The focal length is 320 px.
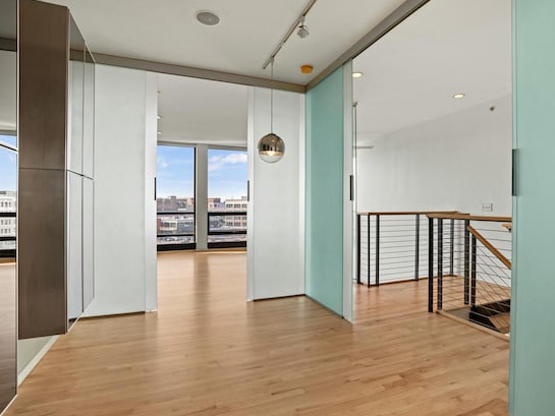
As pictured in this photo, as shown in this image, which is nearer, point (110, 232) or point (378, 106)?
point (110, 232)

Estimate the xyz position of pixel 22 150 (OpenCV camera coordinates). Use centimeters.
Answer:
(-143, -33, 191)

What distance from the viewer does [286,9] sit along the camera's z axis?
2.57m

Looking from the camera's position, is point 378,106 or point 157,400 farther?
point 378,106

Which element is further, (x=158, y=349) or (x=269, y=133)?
(x=269, y=133)

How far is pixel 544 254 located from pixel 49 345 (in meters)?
3.44

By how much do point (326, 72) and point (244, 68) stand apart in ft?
3.03

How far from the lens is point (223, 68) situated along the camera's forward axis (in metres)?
3.75

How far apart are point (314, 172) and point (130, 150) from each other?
2.06 m

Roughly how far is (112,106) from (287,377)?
3098 mm

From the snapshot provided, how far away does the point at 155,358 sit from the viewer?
248 cm

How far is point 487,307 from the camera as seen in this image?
3611 millimetres

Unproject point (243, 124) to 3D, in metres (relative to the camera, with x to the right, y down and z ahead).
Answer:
(-0.65, -1.66, 6.50)

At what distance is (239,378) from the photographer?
2.15m

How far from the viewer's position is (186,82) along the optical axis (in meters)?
4.22

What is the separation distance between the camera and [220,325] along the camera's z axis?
314 cm

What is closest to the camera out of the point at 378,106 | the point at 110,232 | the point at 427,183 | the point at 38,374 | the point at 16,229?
the point at 16,229

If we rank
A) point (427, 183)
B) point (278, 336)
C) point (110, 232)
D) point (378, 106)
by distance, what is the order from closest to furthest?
point (278, 336) → point (110, 232) → point (378, 106) → point (427, 183)

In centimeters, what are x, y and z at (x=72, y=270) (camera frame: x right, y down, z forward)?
(-130, 40, 214)

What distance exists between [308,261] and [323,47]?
2.48m

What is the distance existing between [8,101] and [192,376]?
6.10ft

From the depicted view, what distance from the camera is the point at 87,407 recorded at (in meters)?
1.89

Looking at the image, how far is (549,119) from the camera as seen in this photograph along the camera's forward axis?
1.45 metres
